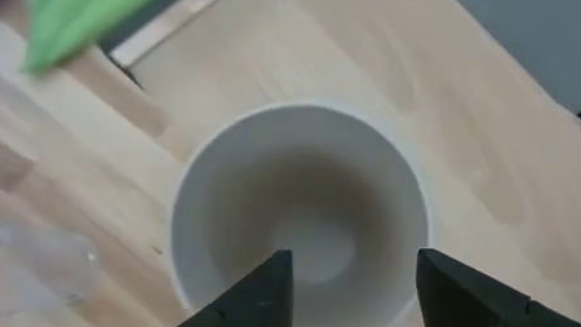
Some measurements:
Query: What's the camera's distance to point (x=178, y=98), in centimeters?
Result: About 27.9 centimeters.
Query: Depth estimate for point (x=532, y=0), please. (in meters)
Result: I'd estimate 1.332 meters.
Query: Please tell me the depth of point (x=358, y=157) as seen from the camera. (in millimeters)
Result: I'd estimate 150 millimeters.
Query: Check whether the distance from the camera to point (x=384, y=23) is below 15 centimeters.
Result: no
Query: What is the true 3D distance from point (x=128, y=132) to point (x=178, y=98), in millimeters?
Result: Roughly 184 millimeters in a straight line.
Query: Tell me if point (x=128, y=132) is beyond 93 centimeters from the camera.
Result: no
